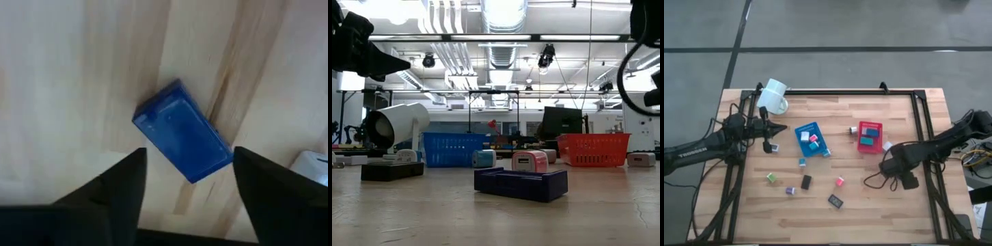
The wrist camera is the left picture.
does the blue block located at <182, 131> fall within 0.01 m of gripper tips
No
